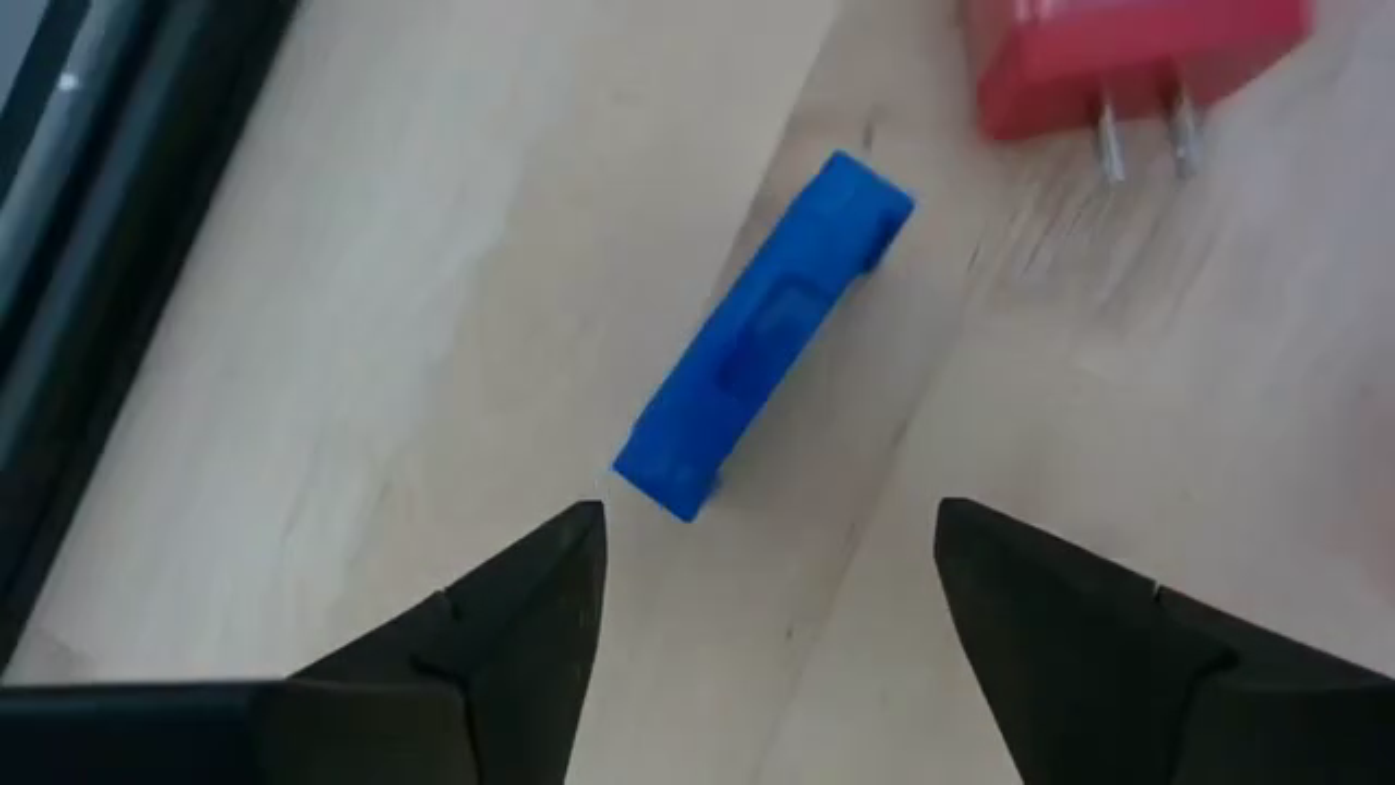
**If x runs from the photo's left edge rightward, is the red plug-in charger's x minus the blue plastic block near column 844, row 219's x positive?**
yes

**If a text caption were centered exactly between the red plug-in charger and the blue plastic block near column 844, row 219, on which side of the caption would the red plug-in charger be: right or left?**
right

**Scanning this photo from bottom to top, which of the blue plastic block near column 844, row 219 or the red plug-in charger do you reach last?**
the red plug-in charger

